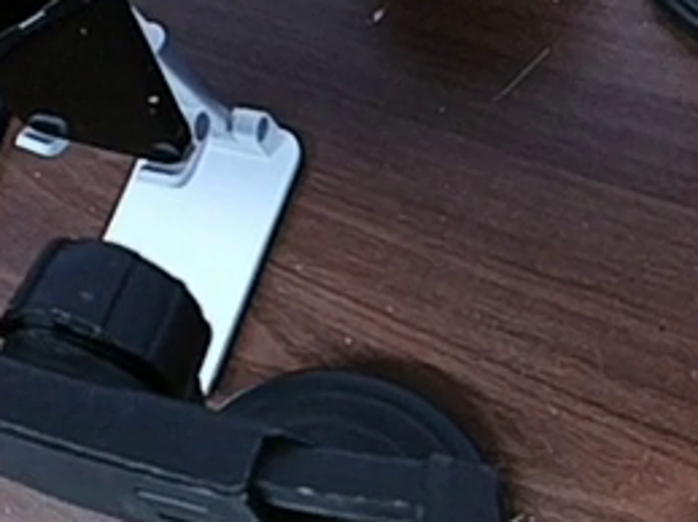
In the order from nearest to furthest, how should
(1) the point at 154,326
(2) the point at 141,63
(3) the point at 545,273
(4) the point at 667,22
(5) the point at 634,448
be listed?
(1) the point at 154,326 < (2) the point at 141,63 < (5) the point at 634,448 < (3) the point at 545,273 < (4) the point at 667,22

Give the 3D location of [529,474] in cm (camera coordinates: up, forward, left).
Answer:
(-7.0, 28.8, -5.7)

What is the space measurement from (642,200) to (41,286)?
0.248 metres

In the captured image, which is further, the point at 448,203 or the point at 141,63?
the point at 448,203

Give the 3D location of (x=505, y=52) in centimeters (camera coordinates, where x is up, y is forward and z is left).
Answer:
(8.1, 34.4, -6.0)

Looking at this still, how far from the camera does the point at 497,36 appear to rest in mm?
348

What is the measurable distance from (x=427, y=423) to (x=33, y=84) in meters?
0.161

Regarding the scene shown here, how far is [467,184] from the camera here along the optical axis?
32.9cm

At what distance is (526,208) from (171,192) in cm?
13.6

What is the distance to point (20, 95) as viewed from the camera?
27.2cm

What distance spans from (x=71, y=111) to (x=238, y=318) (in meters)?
0.100

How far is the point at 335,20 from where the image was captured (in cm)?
36.9

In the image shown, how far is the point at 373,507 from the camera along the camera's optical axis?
0.087 m

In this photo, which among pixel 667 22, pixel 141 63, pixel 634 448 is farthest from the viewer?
pixel 667 22

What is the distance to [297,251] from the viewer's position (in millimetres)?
337

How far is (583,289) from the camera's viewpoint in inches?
12.00

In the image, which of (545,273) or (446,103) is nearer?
(545,273)

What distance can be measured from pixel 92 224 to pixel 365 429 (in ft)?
0.480

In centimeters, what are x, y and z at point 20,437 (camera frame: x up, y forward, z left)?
(-2.0, 9.4, 3.5)

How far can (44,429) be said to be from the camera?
9.3 cm

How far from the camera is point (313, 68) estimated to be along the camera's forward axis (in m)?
0.363

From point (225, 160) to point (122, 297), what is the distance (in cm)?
24.8

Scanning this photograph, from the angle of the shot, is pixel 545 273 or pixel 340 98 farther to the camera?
pixel 340 98
